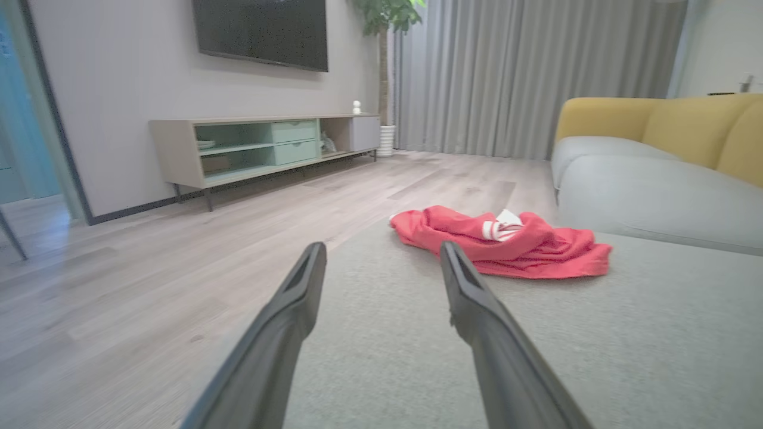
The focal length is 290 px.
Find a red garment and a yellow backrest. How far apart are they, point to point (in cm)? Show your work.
Red garment: pixel (546, 252), depth ≈ 33.8 cm
Yellow backrest: pixel (689, 124), depth ≈ 152.2 cm
Offset across the image ≈ 162.9 cm
Depth offset = 152.2 - 33.8 = 118.4 cm
Distance = sqrt(offset across the image^2 + depth offset^2) = sqrt(162.9^2 + 118.4^2) = 201.4 cm
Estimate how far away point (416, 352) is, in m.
0.251
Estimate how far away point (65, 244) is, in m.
1.281
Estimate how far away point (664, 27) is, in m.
2.566
